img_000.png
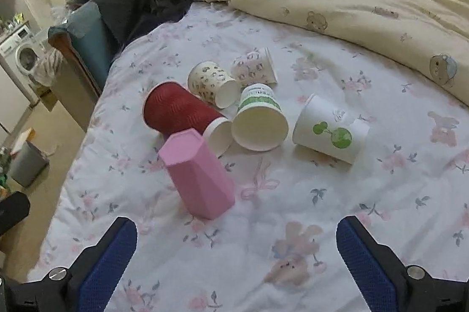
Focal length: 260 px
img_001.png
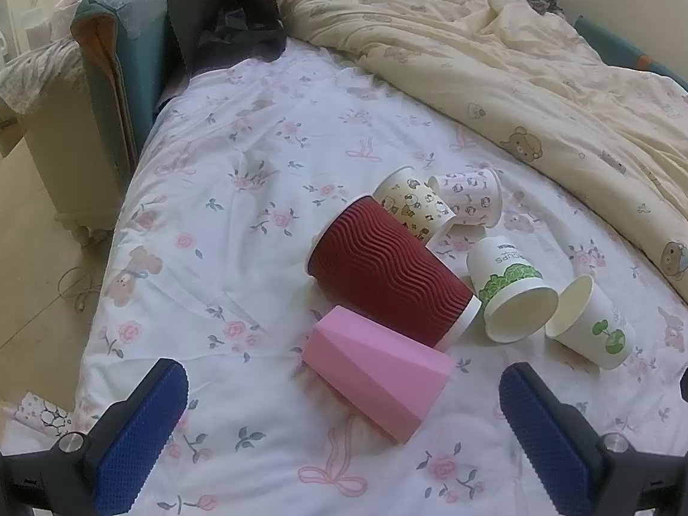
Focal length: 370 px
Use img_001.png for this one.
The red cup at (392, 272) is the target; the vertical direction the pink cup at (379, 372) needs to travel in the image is up.
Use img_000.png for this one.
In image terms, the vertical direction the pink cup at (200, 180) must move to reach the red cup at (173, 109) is up.
